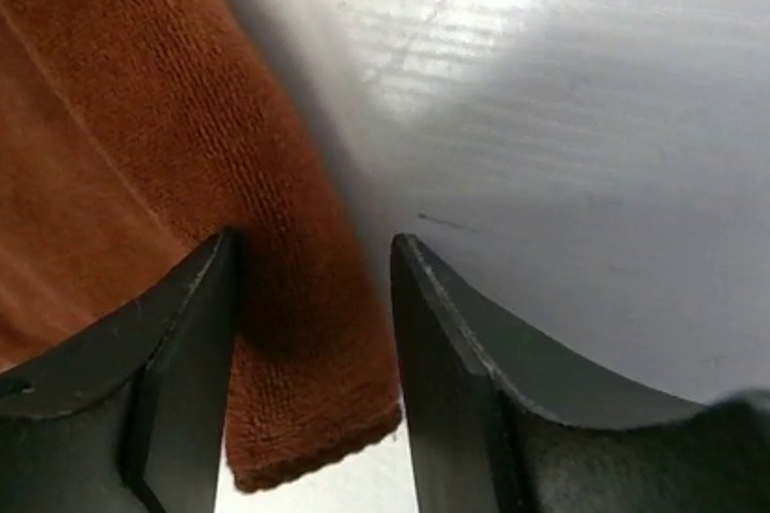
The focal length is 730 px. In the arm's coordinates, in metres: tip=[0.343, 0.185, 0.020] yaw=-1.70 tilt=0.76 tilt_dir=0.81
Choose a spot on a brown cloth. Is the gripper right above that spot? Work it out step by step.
Brown cloth: at (39, 108)
Where the gripper would land: (314, 250)
Error right in the image ~ -0.088 m
Error up in the image ~ 0.011 m
Image right, in the arm's axes = (cos(yaw), sin(yaw)) = (cos(-1.70), sin(-1.70)) = (-0.129, -0.992)
Image up, in the arm's axes = (-sin(yaw), cos(yaw)) = (0.992, -0.129)
Move = error right * image right + error up * image up = -0.088 * (-0.129, -0.992) + 0.011 * (0.992, -0.129) = (0.022, 0.086) m
Goal = tip + move = (0.343, 0.185) + (0.022, 0.086) = (0.365, 0.271) m
Distance to move = sqrt(0.022**2 + 0.086**2) = 0.089 m
Lined up (within 0.02 m)? 0.089 >= 0.02, so no
